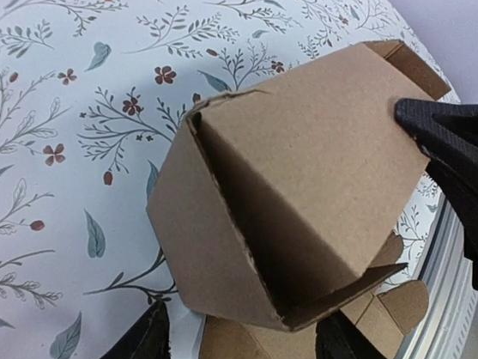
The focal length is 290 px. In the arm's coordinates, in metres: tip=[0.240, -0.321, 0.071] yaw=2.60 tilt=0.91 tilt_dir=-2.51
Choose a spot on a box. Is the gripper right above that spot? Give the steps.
Box: at (288, 179)
Where the gripper would land: (243, 318)
Error right in the picture: about -0.005 m (measured in the arm's xy plane; from this camera angle, the point appears right of the landing spot)
Error up in the picture: about 0.040 m
Picture right, in the arm's axes = (cos(yaw), sin(yaw)) = (cos(2.60), sin(2.60)) = (-0.857, 0.516)
Picture up, in the arm's axes = (-sin(yaw), cos(yaw)) = (-0.516, -0.857)
Move = error right * picture right + error up * picture up = -0.005 * (-0.857, 0.516) + 0.040 * (-0.516, -0.857) = (-0.016, -0.037) m
New position = tip + move = (0.240, -0.321) + (-0.016, -0.037) = (0.224, -0.358) m
Distance to move = sqrt((-0.016)^2 + (-0.037)^2) = 0.040 m
Lined up (within 0.02 m)? 0.040 >= 0.02, so no
